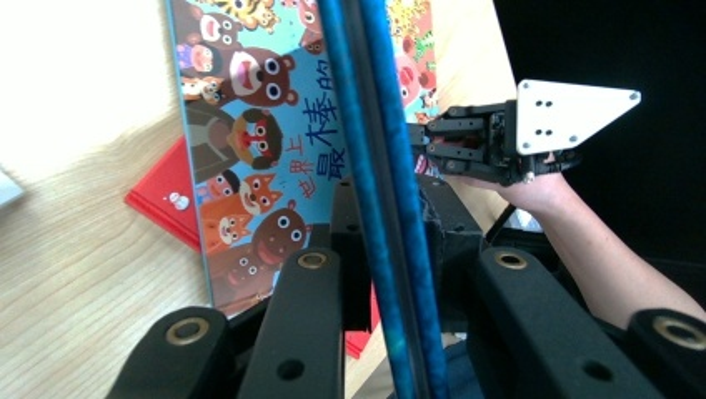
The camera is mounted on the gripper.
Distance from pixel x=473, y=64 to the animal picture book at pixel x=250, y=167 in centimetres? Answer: 33.2 centimetres.
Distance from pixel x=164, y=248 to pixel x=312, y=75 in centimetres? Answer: 17.1 centimetres.
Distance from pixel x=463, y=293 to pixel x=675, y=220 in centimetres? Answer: 104.5 centimetres.
